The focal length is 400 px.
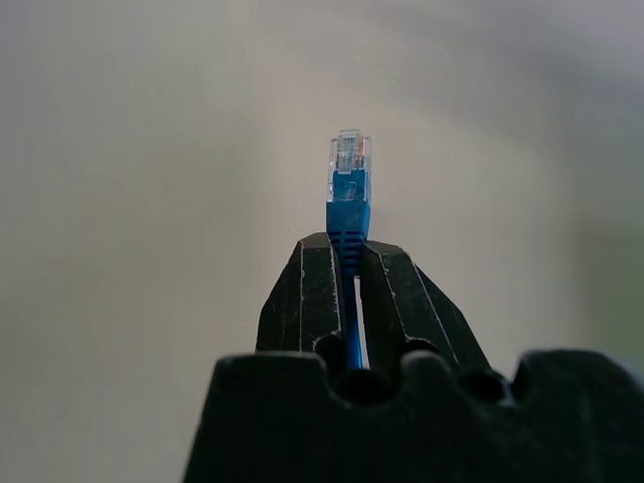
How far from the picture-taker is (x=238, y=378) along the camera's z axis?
0.192ft

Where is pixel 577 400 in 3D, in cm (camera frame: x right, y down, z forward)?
(3.5, 2.1, 5.3)

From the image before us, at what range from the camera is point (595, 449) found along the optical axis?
46mm

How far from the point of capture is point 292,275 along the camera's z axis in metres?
0.08

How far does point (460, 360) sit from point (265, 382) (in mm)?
30

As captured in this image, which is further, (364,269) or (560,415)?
(364,269)

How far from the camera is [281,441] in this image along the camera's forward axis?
5.1 cm

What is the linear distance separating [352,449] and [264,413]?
0.51 inches

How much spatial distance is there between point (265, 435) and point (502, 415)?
0.104ft

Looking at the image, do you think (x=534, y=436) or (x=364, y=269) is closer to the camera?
(x=534, y=436)

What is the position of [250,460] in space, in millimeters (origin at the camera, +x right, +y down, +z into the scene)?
(-8, 27, 48)

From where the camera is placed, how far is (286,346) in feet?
0.20

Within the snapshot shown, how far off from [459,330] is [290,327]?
0.03 metres

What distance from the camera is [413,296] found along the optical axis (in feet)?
0.23

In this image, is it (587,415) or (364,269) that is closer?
(587,415)

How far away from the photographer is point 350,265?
0.327ft

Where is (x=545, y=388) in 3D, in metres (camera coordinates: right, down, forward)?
(0.032, 0.021, 0.055)

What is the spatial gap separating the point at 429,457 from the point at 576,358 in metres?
0.03

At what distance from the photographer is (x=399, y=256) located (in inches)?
3.32

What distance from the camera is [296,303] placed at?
0.225ft
